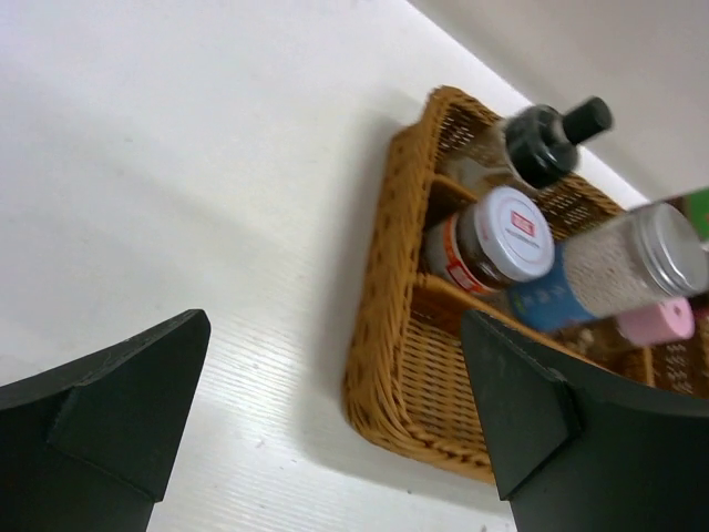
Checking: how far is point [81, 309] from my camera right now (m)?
0.231 m

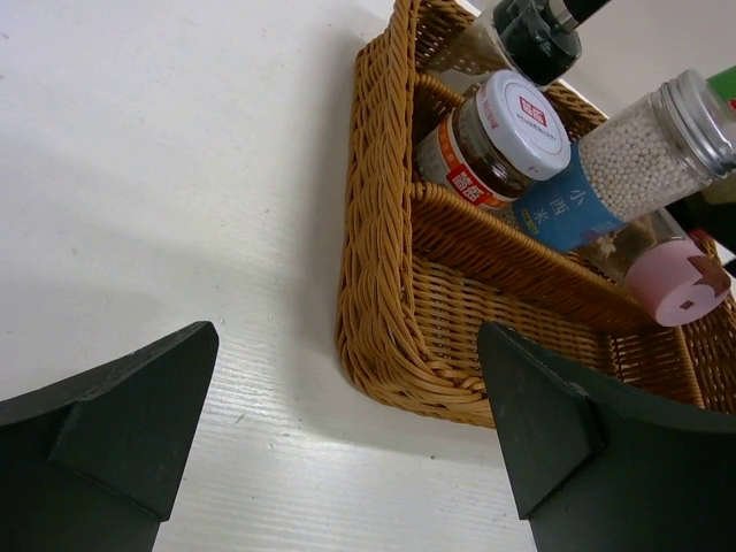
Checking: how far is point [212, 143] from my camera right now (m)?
0.245 m

